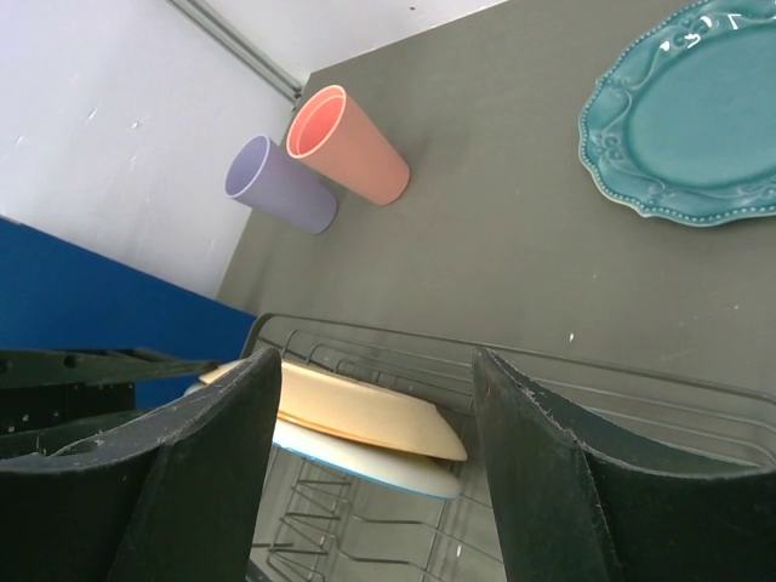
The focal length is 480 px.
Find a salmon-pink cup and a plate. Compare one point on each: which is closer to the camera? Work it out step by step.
Salmon-pink cup: at (332, 138), depth ≈ 46.8 cm
Plate: at (405, 472), depth ≈ 27.0 cm
Compare the depths: 27.0 < 46.8
Answer: plate
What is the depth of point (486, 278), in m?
0.440
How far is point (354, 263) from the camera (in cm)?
57.3
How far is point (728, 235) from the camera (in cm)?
32.2
